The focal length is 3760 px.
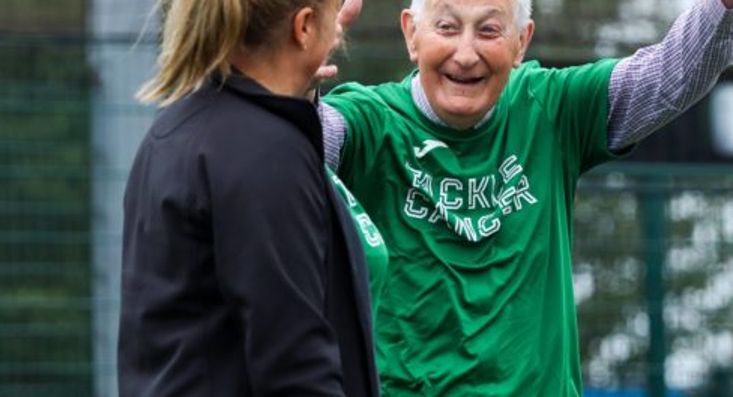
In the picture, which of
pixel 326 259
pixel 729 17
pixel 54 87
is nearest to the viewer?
pixel 326 259

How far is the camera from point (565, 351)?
795 cm

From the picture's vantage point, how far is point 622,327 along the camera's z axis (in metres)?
16.1

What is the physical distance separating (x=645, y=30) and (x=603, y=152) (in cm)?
867

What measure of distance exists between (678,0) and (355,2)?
9.34 m

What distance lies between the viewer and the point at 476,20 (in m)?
7.91

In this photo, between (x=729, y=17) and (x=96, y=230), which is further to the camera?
(x=96, y=230)

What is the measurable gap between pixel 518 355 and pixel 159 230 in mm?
2120

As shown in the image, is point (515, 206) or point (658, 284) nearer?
point (515, 206)

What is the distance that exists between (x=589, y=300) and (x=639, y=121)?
313 inches

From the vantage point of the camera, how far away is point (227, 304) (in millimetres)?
5813

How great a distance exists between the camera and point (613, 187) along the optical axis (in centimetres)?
1602

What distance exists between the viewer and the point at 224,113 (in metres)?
5.94

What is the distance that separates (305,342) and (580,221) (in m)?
10.4

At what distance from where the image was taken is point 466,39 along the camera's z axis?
7.89 meters

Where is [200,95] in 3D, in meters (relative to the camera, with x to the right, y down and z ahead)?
(-0.27, -0.17, 6.07)

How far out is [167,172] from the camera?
5891 millimetres

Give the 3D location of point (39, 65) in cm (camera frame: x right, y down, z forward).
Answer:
(-137, -56, 1575)

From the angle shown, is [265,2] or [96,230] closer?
[265,2]

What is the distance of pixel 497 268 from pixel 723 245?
27.0ft

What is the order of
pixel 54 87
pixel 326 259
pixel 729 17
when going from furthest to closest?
pixel 54 87, pixel 729 17, pixel 326 259

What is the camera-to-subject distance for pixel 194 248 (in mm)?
5833

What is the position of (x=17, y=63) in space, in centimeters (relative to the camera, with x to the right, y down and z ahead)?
(-146, -56, 1571)
